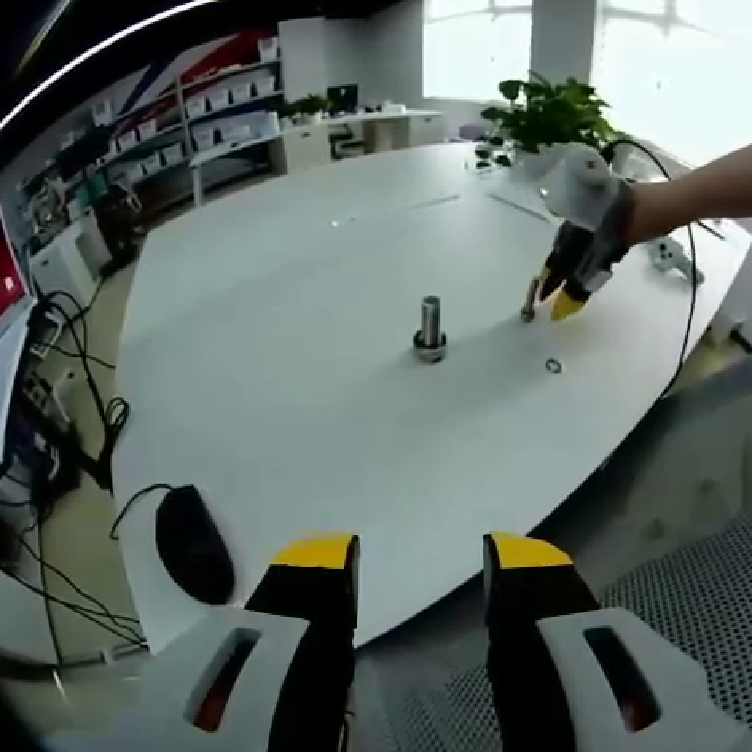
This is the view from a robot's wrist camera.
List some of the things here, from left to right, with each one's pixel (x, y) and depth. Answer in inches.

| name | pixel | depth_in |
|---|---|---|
| black computer mouse | [190, 545] | 8.3 |
| green potted plant | [308, 109] | 89.4 |
| white desk | [336, 344] | 14.8 |
| white desk | [392, 129] | 105.7 |
| metal nut | [426, 354] | 13.5 |
| metal bolt | [430, 330] | 13.0 |

